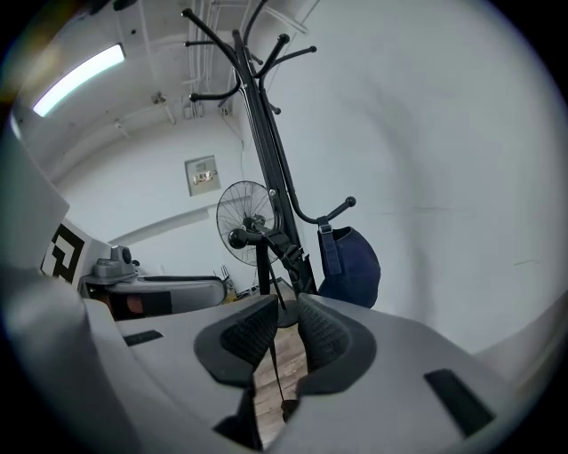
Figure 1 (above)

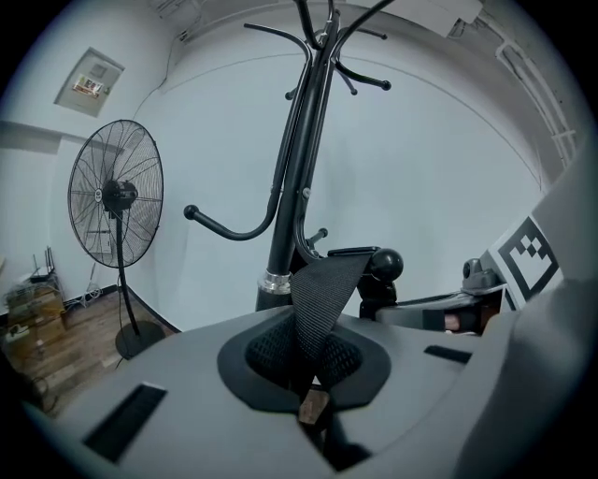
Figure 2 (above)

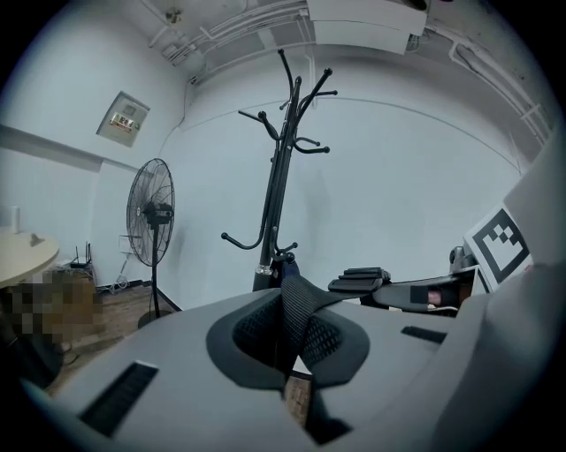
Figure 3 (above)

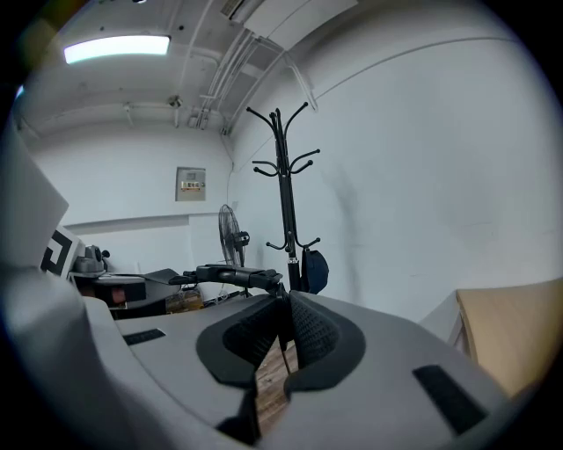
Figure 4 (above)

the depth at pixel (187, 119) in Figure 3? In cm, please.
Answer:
~142.0 centimeters.
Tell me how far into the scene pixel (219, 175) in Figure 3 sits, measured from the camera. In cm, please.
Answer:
~105.5 centimeters.
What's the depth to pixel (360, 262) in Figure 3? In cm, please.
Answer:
~67.0 centimeters.
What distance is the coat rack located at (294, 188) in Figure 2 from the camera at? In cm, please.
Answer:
~16.8 centimeters.
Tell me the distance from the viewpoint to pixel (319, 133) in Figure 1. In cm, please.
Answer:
~62.6 centimeters.
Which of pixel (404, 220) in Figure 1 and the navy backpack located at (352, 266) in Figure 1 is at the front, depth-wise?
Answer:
The navy backpack located at (352, 266) in Figure 1.
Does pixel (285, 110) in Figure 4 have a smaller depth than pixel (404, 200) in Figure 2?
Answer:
No.
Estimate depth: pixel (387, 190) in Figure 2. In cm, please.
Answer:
~55.1 centimeters.
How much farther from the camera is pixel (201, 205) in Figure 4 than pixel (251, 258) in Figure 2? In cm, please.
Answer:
139.4 centimeters.
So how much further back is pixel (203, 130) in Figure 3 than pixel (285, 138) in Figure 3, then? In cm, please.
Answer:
~85.9 centimeters.
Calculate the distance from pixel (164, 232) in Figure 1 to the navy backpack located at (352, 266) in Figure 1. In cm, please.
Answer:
~248.8 centimeters.
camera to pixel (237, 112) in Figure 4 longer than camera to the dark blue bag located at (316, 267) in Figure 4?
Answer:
Yes.
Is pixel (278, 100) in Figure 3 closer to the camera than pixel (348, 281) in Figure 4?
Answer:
No.
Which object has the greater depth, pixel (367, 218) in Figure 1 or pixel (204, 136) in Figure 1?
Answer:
Pixel (204, 136) in Figure 1.
